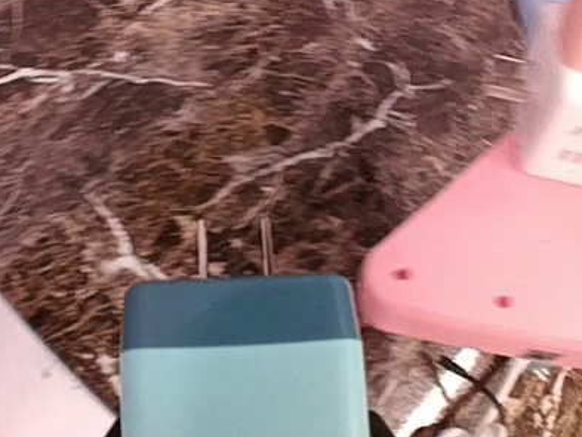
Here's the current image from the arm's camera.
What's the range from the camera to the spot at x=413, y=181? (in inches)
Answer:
13.6 inches
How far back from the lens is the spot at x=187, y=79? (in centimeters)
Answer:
32.1 centimeters
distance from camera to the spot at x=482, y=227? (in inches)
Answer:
7.5 inches
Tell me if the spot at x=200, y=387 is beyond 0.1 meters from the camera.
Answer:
No
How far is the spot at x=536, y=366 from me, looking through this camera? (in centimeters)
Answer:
32.4 centimeters
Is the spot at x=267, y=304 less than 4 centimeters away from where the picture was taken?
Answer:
No
